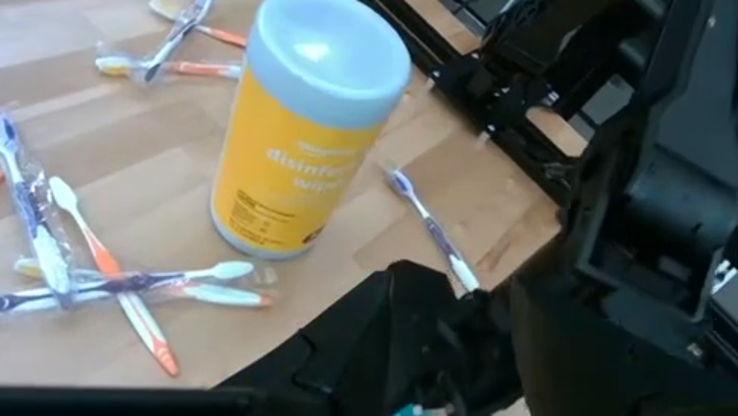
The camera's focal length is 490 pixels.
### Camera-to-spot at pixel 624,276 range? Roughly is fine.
It's 0.23 meters away.

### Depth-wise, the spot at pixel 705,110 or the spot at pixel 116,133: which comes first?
The nearer one is the spot at pixel 705,110.

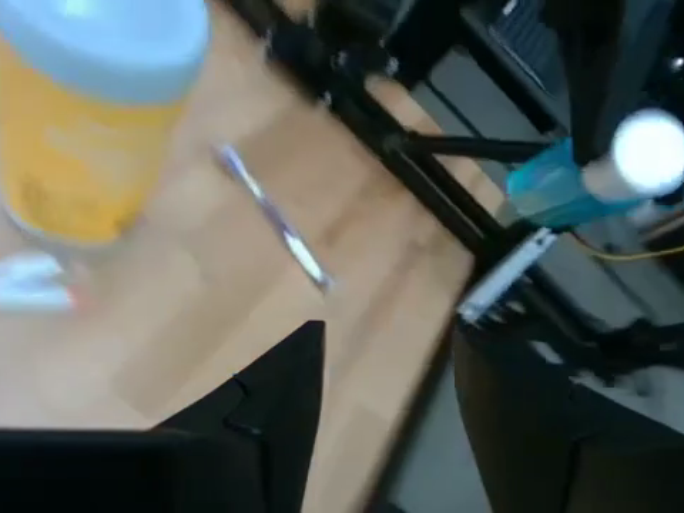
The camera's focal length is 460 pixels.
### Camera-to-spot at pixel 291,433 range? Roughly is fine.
It's 0.07 meters away.

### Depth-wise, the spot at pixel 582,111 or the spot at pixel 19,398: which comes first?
The nearer one is the spot at pixel 582,111.

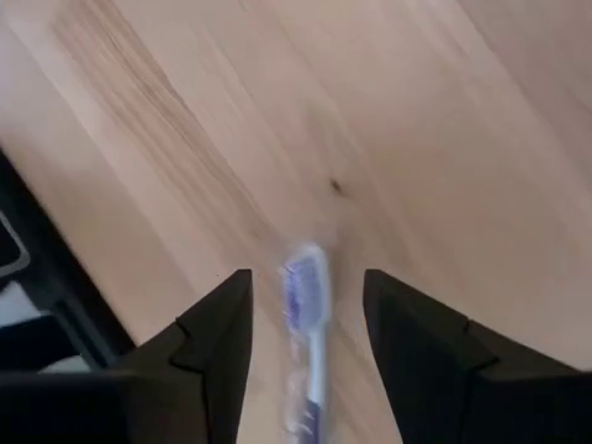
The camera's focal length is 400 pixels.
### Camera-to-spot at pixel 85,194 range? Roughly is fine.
It's 0.18 meters away.

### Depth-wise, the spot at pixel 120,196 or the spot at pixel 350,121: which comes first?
The nearer one is the spot at pixel 350,121.

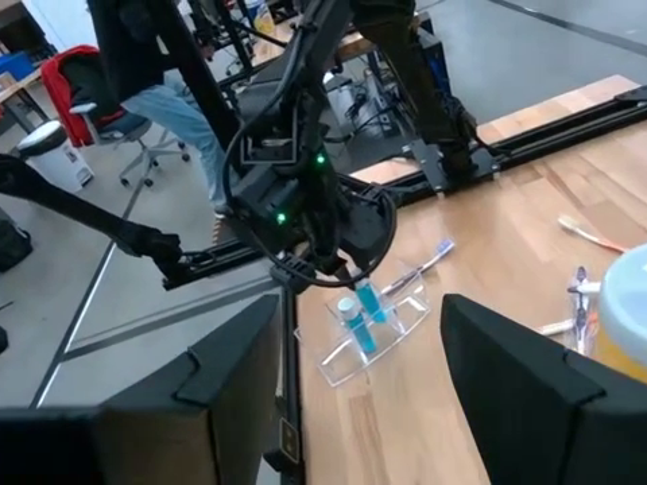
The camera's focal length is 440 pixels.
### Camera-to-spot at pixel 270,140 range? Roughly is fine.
It's 0.43 meters away.

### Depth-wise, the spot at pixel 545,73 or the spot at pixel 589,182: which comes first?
The nearer one is the spot at pixel 589,182.

